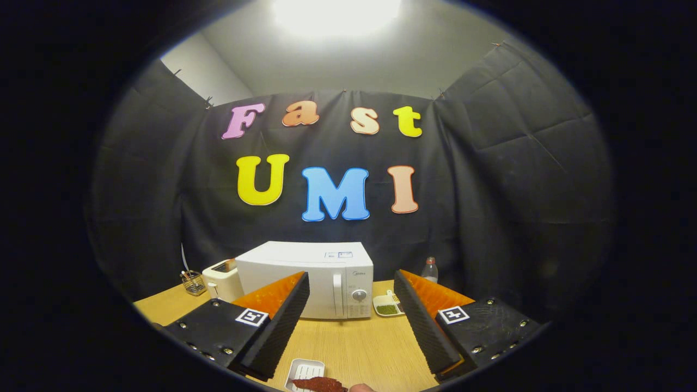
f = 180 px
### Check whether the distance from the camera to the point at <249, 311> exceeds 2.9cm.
yes

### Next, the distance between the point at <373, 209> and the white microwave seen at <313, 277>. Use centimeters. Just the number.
54.4

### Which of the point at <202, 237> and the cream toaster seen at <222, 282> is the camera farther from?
point at <202, 237>

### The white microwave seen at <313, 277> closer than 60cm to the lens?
yes

